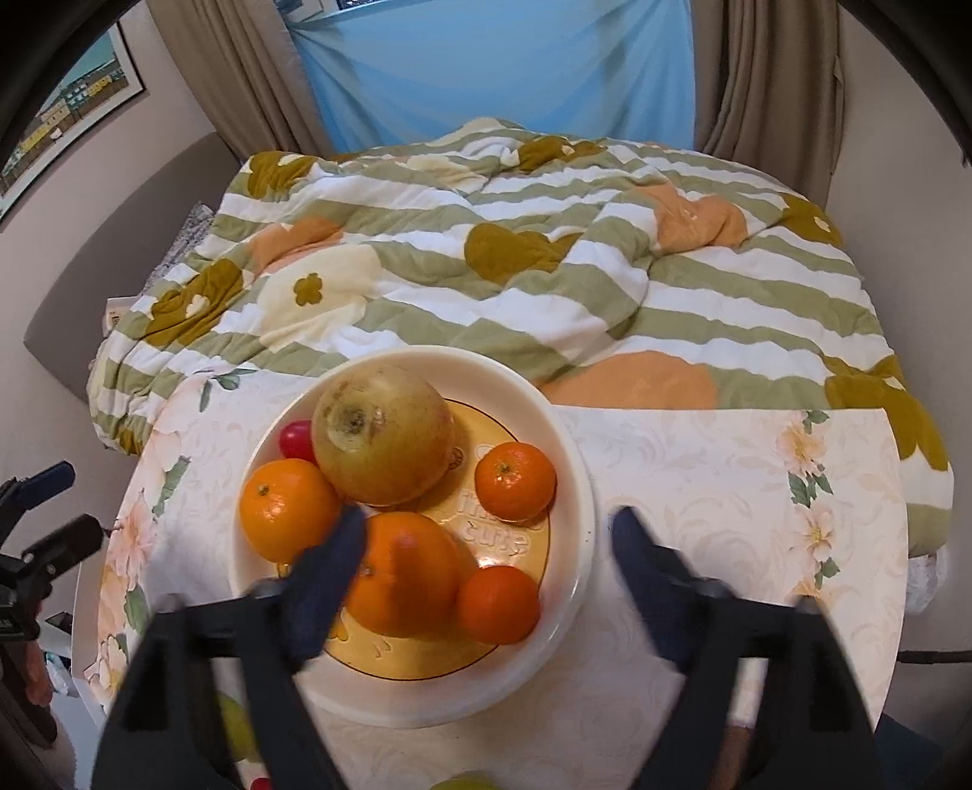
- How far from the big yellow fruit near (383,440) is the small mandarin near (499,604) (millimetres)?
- About 84 millimetres apart.
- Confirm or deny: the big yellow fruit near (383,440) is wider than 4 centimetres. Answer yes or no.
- yes
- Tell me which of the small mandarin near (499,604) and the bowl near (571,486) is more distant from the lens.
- the bowl
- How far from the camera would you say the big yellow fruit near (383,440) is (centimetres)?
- 15.5 centimetres, roughly.
